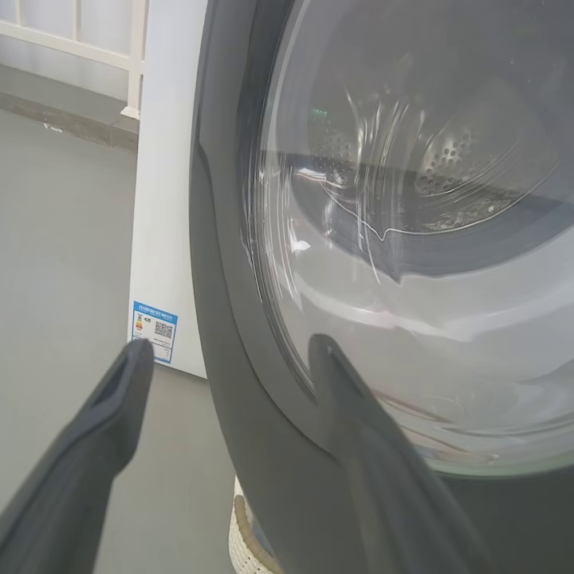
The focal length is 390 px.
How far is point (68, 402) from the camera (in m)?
0.530
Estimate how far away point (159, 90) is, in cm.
37.6
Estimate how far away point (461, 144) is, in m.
0.381
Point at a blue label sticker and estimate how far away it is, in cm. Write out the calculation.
Pixel: (155, 324)
Opposite edges: (132, 329), (174, 336)
Size in pixels = √((174 - 132)² + (336 - 329)²) = 43 px
Real size ≈ 6.1 cm
Depth = focal length · real size / size in pixels = 390 · 6.1 / 43 = 55.3 cm
